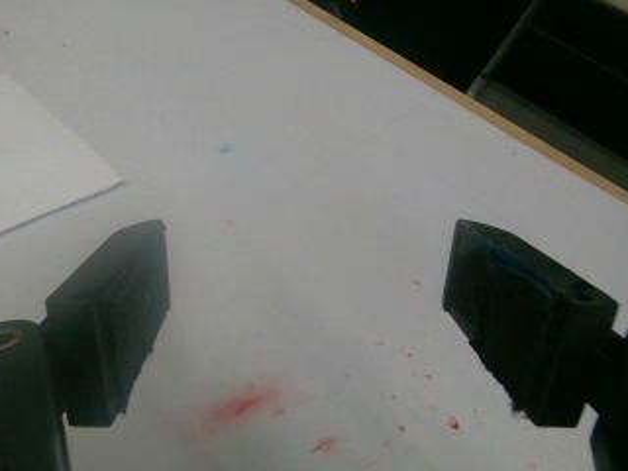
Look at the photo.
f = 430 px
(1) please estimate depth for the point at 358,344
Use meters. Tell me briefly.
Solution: Maybe 0.186m.
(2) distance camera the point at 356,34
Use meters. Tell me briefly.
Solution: Estimated at 0.525m.
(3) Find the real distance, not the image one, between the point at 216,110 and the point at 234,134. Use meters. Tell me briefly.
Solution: Somewhere around 0.025m.
